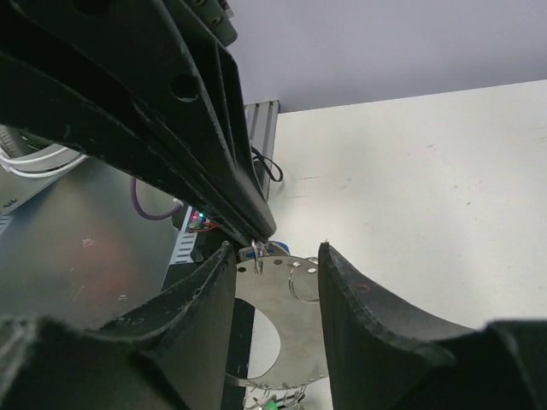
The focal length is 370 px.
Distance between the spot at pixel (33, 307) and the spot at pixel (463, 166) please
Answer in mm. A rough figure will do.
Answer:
626mm
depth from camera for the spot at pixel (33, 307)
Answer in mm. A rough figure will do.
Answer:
493mm
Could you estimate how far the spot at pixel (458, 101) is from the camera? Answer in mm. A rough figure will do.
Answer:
647mm
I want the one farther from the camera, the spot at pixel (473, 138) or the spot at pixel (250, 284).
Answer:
The spot at pixel (473, 138)
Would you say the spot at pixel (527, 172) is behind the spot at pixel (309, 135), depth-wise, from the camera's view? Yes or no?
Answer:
No
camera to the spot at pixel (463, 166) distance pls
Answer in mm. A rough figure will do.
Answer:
526mm
